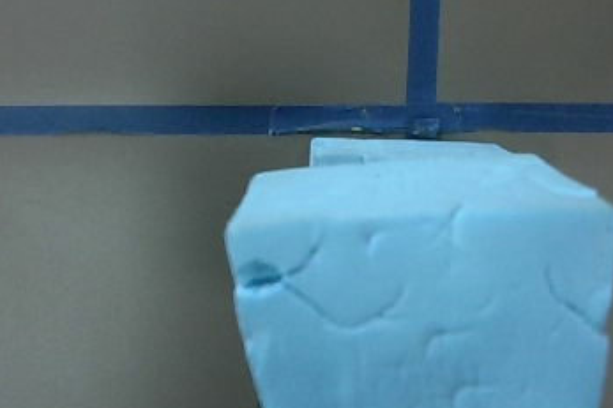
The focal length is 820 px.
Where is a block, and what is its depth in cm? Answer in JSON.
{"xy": [424, 287], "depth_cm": 13.5}
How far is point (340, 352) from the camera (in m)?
0.14
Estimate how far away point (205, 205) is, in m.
0.27
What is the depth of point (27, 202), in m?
0.26
